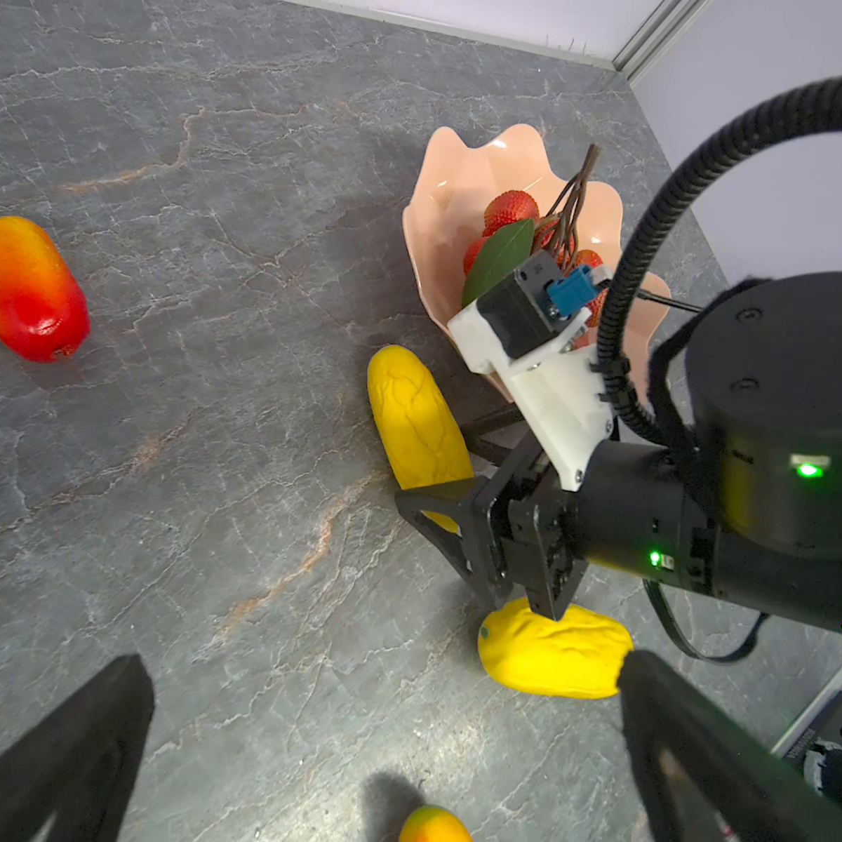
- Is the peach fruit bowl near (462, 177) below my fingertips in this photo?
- No
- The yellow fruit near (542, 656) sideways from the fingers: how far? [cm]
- Right: 9.9 centimetres
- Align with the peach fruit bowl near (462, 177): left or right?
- Right
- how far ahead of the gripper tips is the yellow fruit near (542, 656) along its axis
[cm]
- 12.2 centimetres
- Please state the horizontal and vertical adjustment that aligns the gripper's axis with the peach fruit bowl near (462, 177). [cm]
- Right: 7.8 centimetres and up: 7.5 centimetres
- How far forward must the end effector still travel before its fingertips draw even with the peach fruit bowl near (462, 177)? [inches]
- 14.4 inches
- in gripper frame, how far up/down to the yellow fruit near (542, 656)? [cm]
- Down: 15.0 centimetres
